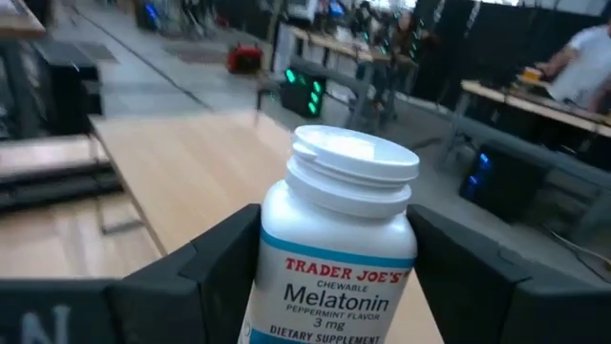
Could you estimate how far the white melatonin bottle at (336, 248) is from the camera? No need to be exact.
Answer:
around 9 centimeters
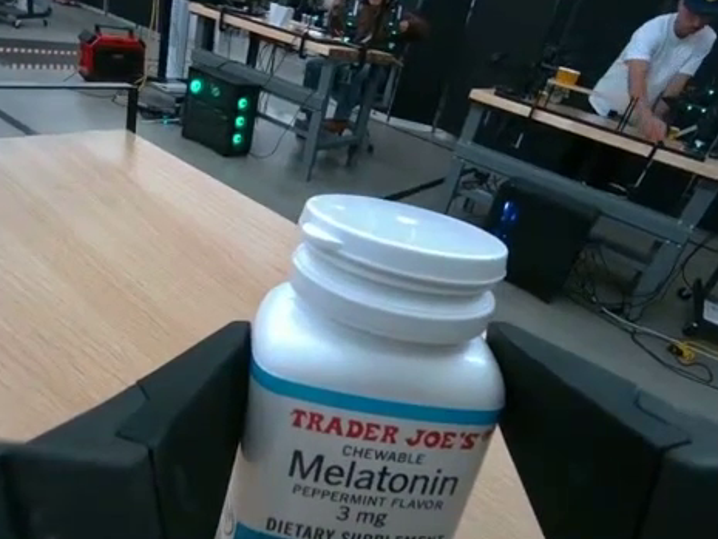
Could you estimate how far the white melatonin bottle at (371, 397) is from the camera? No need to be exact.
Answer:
around 9 centimeters
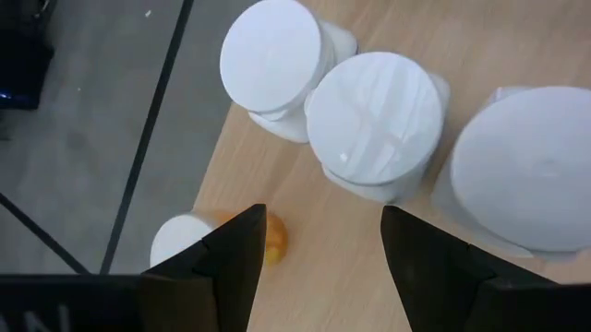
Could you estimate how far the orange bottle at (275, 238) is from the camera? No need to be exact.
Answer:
around 17 centimeters
